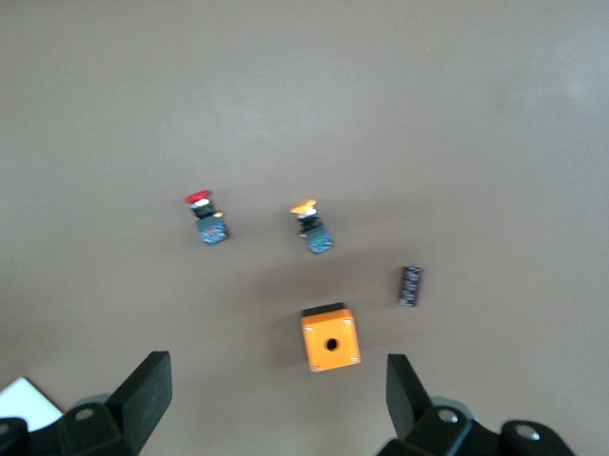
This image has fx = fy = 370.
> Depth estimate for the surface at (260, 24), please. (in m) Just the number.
0.523
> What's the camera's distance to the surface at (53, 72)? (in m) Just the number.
0.514
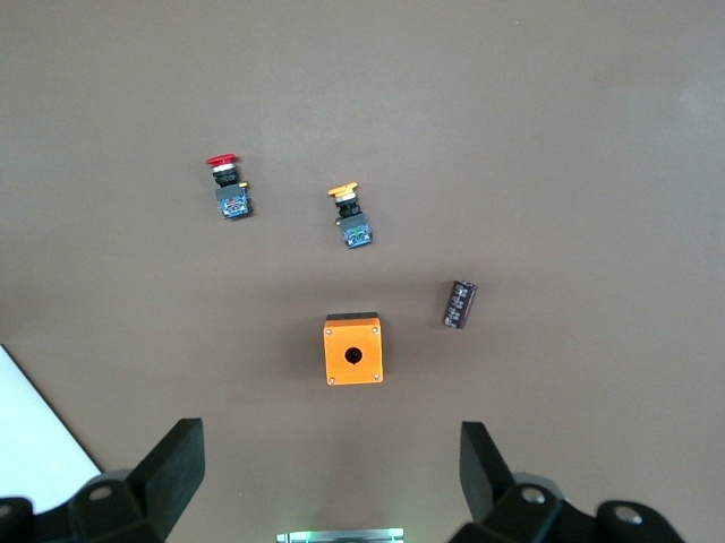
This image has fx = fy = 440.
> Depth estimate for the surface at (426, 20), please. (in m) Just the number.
0.541
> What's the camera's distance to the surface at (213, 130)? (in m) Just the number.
0.561
